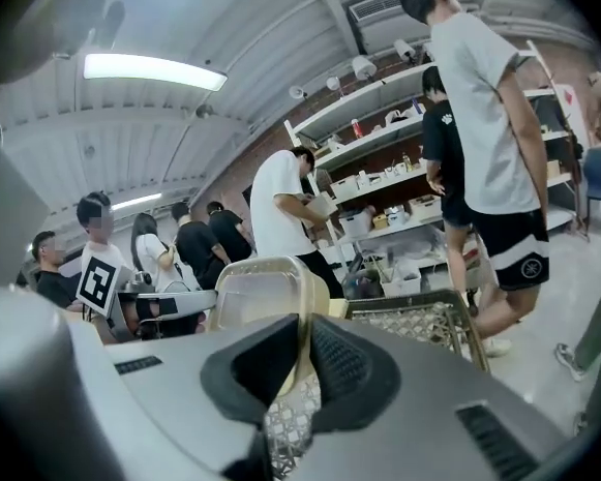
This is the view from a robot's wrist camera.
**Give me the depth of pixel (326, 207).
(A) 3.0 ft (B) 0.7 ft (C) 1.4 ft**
A

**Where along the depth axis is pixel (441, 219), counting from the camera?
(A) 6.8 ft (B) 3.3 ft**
B

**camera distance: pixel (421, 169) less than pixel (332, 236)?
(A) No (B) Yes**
B

